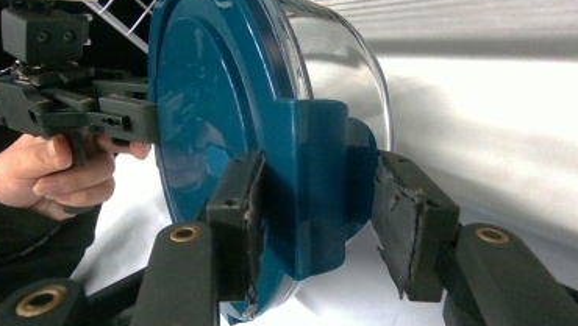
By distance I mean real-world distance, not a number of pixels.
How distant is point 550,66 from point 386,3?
0.14 metres

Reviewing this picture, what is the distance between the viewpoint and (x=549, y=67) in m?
0.17

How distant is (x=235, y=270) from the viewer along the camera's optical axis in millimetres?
68

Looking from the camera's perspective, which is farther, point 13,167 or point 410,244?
point 13,167

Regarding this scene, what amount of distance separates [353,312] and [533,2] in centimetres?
19.6

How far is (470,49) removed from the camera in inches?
7.84

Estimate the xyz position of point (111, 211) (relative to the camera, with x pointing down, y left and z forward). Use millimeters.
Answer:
(63, 229, 433)

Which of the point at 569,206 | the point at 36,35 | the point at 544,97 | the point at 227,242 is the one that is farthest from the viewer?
the point at 36,35

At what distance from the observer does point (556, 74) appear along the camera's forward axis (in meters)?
0.16

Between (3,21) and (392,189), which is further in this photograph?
(3,21)

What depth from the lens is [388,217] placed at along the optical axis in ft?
0.29

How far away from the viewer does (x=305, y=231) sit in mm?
88

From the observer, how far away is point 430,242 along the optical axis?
2.84 inches

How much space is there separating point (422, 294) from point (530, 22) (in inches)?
7.11

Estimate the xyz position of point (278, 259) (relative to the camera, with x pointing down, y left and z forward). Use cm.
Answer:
(2.7, 0.3, 9.4)

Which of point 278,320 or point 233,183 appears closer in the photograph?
point 233,183

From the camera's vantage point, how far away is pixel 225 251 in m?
0.07

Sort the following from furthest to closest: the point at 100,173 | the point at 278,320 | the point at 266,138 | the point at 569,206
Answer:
the point at 100,173, the point at 278,320, the point at 569,206, the point at 266,138

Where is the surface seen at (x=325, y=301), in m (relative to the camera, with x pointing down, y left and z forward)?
(0.076, -0.020, 0.186)

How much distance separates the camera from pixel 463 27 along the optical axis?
0.21 meters

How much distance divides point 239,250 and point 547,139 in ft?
0.49

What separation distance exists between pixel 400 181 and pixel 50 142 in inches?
9.12

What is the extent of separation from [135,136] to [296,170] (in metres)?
0.15
